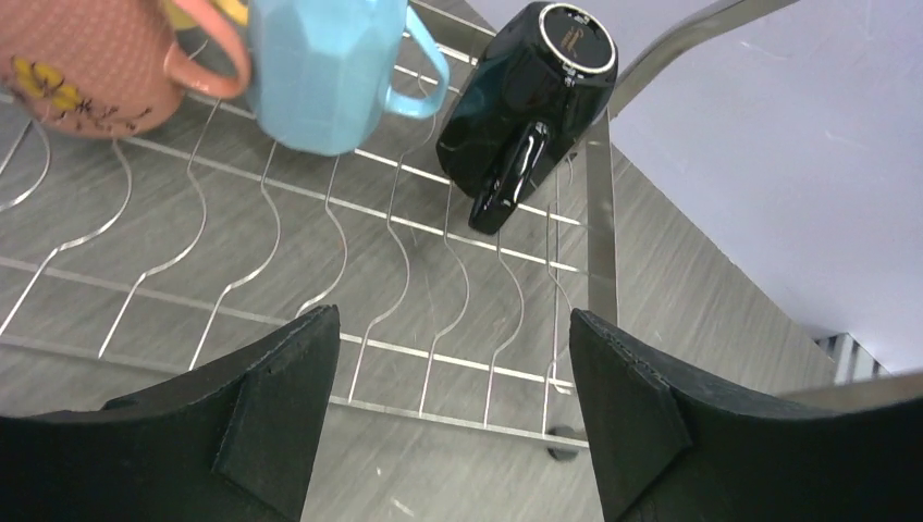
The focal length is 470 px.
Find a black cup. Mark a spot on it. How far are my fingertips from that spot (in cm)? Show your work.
Where the fingertips would meet: at (453, 320), depth ≈ 14.9 cm
Black cup: at (533, 98), depth ≈ 24.8 cm
Ahead = object depth - fingertip depth = 24.8 - 14.9 = 9.9 cm
Right of the fingertips ≈ 4.1 cm
Down from the fingertips ≈ -10.5 cm
Distance = √(ahead² + right² + down²) = √(9.9² + 4.1² + (-10.5)²) = 15.0 cm
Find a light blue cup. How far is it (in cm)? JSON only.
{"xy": [324, 42], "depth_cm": 21.8}
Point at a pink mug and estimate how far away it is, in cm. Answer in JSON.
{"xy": [97, 70], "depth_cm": 21.2}
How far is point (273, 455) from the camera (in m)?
0.098
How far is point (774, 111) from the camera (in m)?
0.415
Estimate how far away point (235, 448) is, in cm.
8.2
